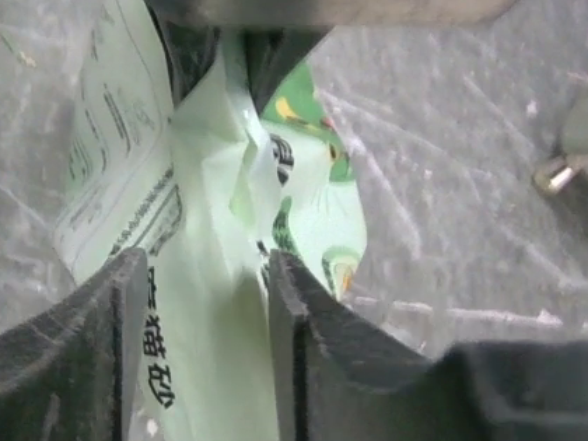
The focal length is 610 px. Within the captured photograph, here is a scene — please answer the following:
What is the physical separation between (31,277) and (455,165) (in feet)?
1.031

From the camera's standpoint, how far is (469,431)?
0.123ft

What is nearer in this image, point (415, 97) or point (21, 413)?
point (21, 413)

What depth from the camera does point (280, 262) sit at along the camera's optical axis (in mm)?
134

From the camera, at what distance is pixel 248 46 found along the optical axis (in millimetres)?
170

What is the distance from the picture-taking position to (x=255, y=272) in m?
0.163

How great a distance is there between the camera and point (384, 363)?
0.081m

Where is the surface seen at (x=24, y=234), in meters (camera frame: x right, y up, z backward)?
(-0.150, -0.008, -0.325)

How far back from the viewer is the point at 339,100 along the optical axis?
1.462 ft

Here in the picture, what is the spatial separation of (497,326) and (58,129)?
12.75 inches

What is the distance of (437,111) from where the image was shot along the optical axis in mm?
483

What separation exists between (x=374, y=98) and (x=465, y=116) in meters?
0.082

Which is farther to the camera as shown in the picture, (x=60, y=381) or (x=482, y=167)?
(x=482, y=167)

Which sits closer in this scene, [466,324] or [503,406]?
[503,406]

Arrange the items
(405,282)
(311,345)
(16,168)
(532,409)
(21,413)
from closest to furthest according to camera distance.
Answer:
(532,409), (21,413), (311,345), (16,168), (405,282)

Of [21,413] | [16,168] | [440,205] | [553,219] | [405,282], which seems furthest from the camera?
[553,219]

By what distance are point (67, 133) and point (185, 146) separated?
0.692 feet

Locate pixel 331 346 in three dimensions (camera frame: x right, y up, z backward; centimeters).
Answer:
(0.5, -1.8, -8.7)

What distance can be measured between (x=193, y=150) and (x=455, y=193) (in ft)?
1.084

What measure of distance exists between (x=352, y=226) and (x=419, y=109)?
218 millimetres

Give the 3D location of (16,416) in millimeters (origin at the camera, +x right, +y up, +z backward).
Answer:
(-29, -20, -62)

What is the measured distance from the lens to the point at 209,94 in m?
0.166

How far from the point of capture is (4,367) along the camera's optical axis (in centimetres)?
7.7
